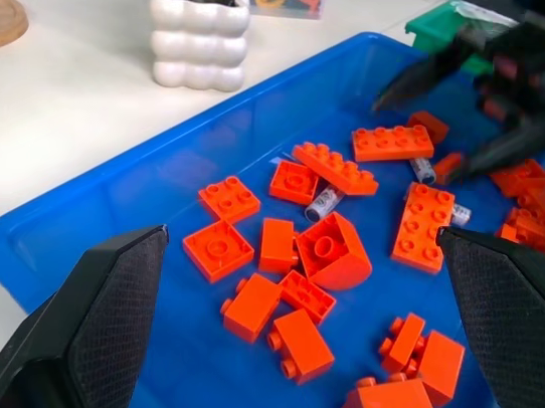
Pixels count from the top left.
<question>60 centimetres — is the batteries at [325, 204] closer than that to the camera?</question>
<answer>yes</answer>
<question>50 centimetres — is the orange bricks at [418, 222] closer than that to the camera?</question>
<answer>yes</answer>
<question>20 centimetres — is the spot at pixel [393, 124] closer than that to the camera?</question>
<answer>no</answer>
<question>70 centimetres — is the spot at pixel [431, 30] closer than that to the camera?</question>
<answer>yes</answer>
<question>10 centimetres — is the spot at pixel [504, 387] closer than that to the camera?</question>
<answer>yes</answer>
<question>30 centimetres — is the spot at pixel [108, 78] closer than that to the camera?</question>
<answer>no</answer>
